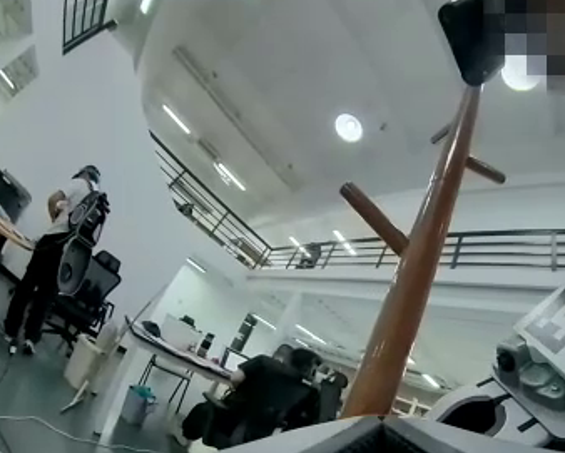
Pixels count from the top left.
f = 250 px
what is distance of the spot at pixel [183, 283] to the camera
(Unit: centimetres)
Roughly 715.6 cm.
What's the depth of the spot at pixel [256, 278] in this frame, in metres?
Its depth is about 6.522 m.
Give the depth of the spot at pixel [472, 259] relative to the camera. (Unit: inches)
Maybe 114.9 in.
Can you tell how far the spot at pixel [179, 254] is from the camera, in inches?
180.4 in.
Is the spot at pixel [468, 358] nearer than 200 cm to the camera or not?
nope
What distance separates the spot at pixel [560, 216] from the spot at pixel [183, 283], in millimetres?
It's about 8483 mm.
